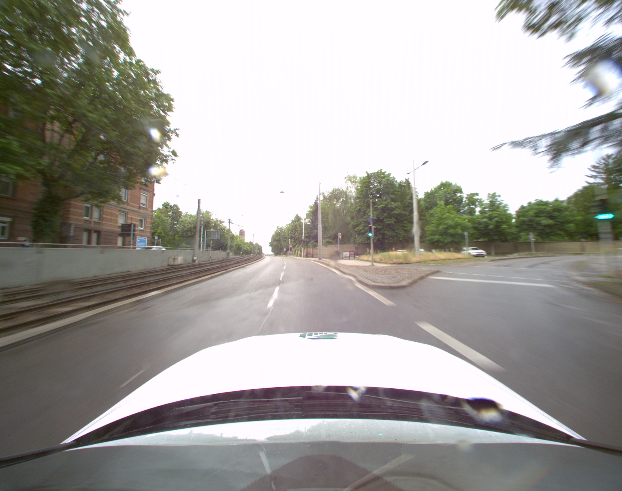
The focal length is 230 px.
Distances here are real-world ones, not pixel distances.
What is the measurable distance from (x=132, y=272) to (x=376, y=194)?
34876mm

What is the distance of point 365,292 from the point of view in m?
7.46

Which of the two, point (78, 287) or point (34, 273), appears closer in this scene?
point (78, 287)

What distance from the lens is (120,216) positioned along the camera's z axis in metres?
31.8

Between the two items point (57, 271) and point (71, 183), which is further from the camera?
point (71, 183)

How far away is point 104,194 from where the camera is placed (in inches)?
853

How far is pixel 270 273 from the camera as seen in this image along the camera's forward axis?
12.8m

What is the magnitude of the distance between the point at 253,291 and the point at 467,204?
67.5 metres

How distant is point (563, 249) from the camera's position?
36.6 meters

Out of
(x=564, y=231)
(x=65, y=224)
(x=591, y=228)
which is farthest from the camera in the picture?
(x=591, y=228)

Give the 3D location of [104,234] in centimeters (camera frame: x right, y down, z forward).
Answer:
(-2615, -114, 2885)

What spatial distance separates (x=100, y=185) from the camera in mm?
19943

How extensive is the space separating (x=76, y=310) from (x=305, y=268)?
429 inches

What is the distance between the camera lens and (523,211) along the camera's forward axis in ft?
120

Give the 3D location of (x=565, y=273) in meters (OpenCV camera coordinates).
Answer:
(10.82, 1.27, 10.05)

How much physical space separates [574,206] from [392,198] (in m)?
30.0

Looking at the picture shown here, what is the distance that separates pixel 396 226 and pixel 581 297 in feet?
105

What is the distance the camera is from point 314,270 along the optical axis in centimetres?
1426

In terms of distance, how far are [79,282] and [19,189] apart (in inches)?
775

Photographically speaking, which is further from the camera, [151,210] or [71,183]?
[151,210]

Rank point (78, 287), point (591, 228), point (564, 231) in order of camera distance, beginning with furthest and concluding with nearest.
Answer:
1. point (591, 228)
2. point (564, 231)
3. point (78, 287)

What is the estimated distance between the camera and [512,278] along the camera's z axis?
9.45 meters

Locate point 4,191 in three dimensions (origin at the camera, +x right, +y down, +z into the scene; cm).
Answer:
(-2733, -455, 2046)
